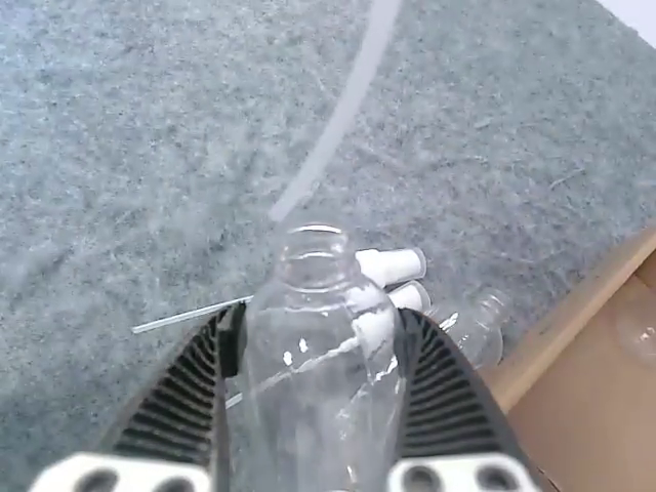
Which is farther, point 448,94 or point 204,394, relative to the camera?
point 448,94

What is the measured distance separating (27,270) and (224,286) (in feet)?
0.323

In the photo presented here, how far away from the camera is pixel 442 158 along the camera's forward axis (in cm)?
29.7

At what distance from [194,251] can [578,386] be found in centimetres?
22.5

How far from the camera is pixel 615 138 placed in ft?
1.063

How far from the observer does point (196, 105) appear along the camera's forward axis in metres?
0.288

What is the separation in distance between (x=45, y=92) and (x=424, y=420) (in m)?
0.296

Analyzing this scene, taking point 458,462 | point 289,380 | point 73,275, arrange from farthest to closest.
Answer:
point 73,275, point 289,380, point 458,462

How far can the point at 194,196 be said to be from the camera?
0.263 meters

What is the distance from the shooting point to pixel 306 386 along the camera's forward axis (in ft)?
0.420

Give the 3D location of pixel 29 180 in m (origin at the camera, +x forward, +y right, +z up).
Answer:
(0.254, -0.168, 0.036)

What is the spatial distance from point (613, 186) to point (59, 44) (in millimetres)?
370

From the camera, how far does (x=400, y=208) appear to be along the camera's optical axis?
278 millimetres

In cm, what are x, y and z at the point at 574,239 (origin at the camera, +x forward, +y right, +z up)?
(28.7, 14.7, 0.5)

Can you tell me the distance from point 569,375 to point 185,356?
232 mm

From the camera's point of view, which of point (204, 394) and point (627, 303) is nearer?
point (204, 394)

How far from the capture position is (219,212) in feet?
0.855

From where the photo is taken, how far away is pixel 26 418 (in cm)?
20.8

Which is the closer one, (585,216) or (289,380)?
(289,380)

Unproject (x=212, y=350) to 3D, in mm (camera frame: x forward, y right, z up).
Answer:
(113, -30, -25)

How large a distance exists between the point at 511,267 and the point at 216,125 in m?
0.197

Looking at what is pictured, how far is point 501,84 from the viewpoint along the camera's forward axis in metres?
0.327

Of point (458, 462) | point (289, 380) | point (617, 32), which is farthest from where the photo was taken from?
point (617, 32)
